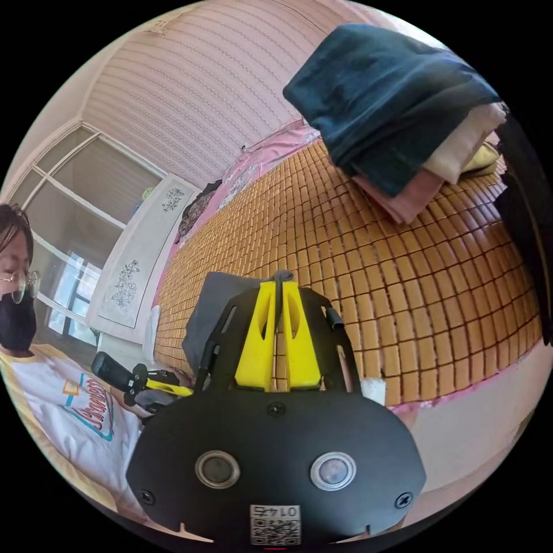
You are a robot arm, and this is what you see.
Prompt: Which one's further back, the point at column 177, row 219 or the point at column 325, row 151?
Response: Farther: the point at column 177, row 219

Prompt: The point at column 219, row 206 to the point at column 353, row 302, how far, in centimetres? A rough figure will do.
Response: Looks like 92 cm.

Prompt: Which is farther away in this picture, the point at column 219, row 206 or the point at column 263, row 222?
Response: That's the point at column 219, row 206.

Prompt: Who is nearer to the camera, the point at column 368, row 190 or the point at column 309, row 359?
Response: I'd say the point at column 309, row 359.

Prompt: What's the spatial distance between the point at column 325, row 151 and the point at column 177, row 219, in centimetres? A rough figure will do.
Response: I'd say 155 cm.

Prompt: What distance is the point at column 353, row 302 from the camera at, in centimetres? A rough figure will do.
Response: Roughly 21 cm from the viewpoint.

